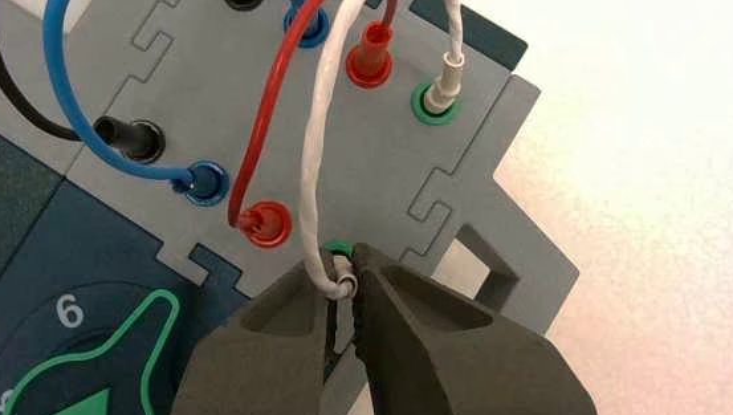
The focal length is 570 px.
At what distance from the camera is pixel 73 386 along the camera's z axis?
142mm

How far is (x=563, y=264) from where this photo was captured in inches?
6.81

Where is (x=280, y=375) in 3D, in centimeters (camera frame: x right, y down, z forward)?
(-1.2, 2.2, 7.6)

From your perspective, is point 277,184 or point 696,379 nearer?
point 277,184

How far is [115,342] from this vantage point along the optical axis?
0.142m

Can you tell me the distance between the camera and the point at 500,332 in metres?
0.091

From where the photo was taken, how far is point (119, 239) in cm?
16.2

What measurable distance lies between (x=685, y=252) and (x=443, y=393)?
0.761ft

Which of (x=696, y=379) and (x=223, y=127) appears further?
(x=696, y=379)

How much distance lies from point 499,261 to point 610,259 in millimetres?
112

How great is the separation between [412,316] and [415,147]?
8.2 cm

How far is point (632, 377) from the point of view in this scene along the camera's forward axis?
0.263 meters

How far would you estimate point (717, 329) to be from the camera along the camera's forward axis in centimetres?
26.6

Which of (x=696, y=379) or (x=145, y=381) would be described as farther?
(x=696, y=379)

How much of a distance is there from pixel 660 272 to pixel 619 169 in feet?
0.160

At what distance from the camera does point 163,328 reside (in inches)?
5.66

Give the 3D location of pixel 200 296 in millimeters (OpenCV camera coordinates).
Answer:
(-49, 26, 164)

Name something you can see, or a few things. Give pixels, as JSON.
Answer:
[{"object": "white wire", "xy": [320, 116]}]
